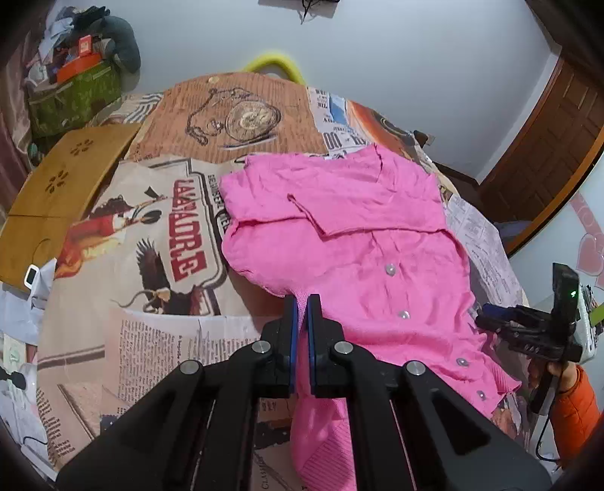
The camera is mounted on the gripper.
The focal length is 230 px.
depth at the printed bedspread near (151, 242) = 216 mm.
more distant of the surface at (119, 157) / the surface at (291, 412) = The surface at (119, 157).
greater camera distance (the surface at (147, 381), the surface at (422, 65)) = The surface at (422, 65).
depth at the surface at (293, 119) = 475 mm.
